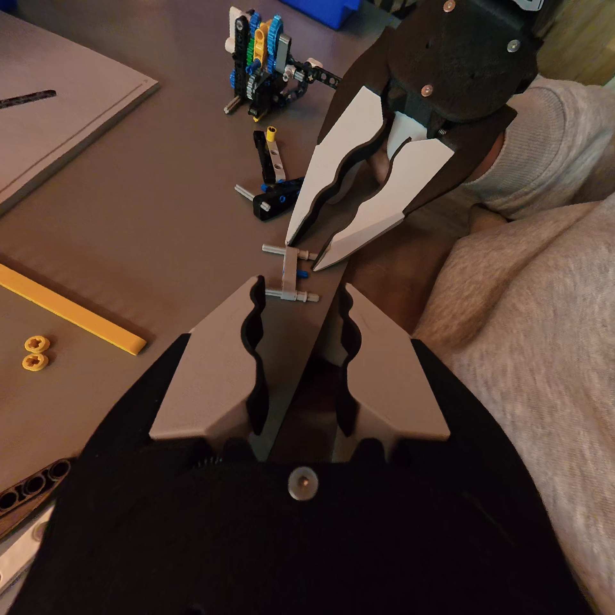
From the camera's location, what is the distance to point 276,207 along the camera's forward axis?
0.598ft

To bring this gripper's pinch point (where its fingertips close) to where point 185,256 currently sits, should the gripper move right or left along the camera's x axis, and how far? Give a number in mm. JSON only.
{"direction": "left", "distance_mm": 75}

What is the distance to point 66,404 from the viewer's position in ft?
0.376

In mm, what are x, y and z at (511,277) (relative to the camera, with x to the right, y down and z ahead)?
(130, -19, 165)

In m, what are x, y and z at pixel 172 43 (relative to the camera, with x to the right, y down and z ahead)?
(-0.129, -0.251, 0.245)

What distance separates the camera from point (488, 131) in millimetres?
138

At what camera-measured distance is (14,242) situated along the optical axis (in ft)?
0.448

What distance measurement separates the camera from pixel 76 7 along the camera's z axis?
0.758ft

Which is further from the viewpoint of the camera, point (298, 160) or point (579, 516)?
point (298, 160)

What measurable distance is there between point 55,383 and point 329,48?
44.2 cm

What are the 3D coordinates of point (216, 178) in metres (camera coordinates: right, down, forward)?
(-0.067, -0.096, 0.191)

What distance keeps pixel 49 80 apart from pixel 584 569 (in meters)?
0.387

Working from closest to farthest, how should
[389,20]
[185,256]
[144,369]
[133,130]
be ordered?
[144,369]
[185,256]
[133,130]
[389,20]

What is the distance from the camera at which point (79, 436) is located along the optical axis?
111 millimetres

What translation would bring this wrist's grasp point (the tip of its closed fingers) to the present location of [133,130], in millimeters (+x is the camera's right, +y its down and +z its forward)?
(-128, -116, 37)

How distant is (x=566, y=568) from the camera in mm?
44

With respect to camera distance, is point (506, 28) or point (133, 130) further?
point (133, 130)

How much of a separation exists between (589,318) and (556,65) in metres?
4.477

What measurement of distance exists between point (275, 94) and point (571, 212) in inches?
9.92

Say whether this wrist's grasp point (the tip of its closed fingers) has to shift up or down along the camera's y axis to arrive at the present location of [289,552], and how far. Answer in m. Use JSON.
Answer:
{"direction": "down", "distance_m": 0.054}

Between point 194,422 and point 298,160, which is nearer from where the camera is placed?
point 194,422

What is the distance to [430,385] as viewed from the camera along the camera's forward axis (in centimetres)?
7.5

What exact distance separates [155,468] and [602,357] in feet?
0.594

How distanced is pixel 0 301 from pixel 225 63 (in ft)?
0.913

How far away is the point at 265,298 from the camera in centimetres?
12.0

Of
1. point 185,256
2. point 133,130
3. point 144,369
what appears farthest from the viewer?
point 133,130

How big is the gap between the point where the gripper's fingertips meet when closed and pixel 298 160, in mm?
132
